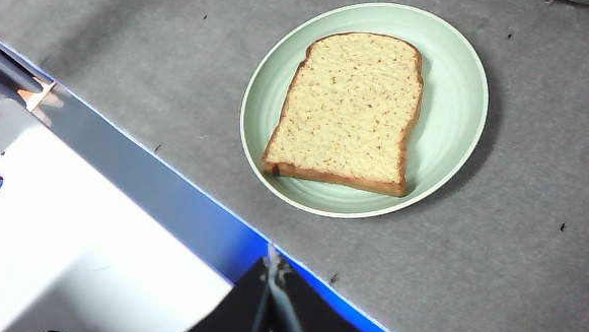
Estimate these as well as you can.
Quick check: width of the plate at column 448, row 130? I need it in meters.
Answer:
Approximately 0.20 m
